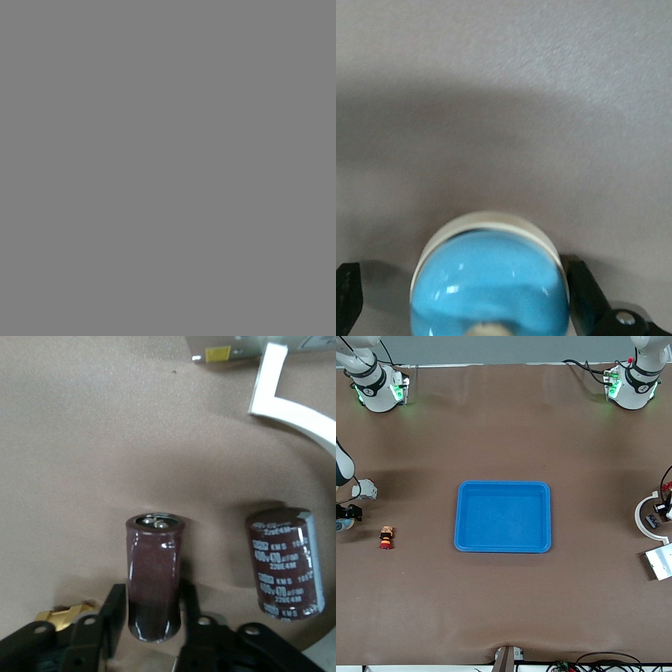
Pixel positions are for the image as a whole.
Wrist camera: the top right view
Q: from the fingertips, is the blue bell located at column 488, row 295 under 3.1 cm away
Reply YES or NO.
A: NO.
